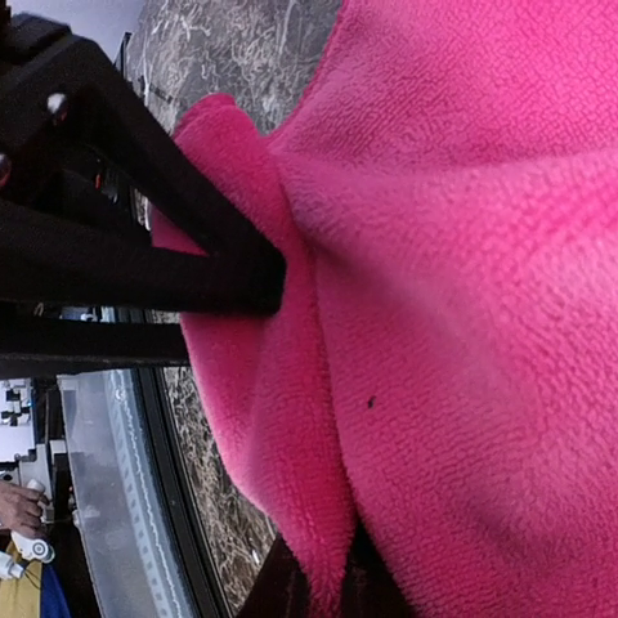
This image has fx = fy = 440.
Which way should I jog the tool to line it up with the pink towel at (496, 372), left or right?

Right

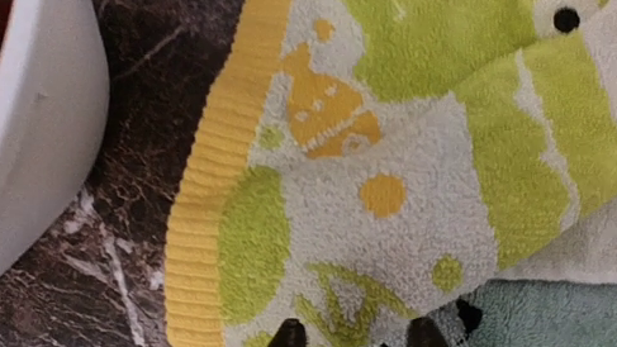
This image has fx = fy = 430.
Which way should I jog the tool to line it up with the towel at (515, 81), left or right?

Right

